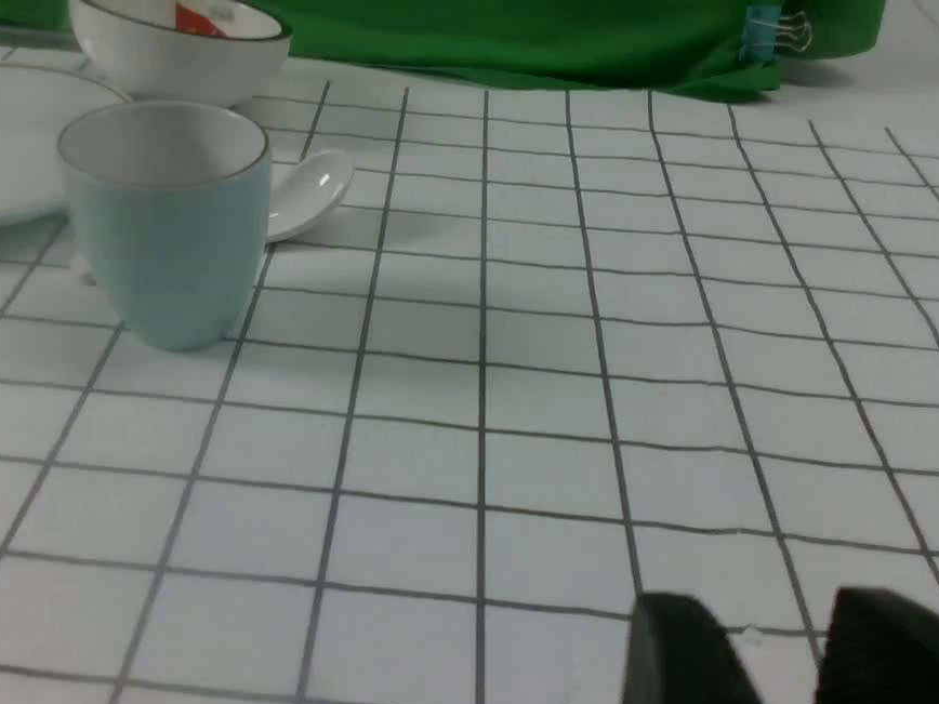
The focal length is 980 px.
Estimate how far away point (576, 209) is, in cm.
49.4
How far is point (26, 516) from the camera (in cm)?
30.9
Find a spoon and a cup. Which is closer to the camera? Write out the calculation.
Spoon: pixel (311, 190), depth ~ 45.0 cm
Cup: pixel (167, 158), depth ~ 38.1 cm
Compare the depths: 38.1 < 45.0
Closer to the camera: cup
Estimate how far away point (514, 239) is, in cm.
46.7
